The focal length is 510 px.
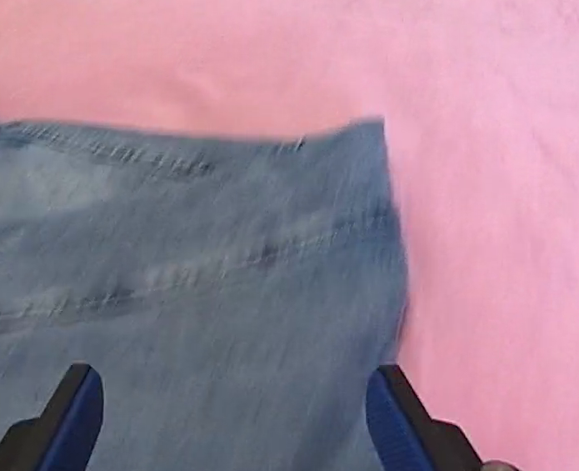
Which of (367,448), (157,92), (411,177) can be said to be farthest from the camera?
(157,92)

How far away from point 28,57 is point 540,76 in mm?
398

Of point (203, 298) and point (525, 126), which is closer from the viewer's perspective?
point (203, 298)

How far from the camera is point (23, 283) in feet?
0.728

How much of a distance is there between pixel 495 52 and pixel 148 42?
0.837ft

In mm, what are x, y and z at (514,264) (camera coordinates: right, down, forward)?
(99, 13, 210)

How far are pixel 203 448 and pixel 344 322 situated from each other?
7.0cm

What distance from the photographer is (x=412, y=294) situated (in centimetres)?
20.5

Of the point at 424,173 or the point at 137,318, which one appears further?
the point at 424,173

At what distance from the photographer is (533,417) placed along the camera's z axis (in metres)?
0.168

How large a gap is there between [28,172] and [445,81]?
0.851 ft

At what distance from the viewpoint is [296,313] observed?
200 millimetres

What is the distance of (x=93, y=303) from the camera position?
0.702 ft

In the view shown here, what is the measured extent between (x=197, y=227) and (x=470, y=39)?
241 millimetres

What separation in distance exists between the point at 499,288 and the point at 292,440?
0.345ft

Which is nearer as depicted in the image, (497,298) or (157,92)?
(497,298)

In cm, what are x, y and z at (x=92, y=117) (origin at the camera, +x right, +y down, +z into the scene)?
(-12.5, -7.7, 30.6)

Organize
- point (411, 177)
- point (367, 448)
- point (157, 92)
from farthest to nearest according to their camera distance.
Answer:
point (157, 92), point (411, 177), point (367, 448)

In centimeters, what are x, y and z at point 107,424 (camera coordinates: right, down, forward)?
(-6.8, 7.2, 17.7)

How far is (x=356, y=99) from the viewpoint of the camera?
0.964 feet

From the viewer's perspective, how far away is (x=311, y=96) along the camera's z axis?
29.9 centimetres

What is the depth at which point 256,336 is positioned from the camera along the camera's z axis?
0.197 meters

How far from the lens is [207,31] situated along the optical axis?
0.366m
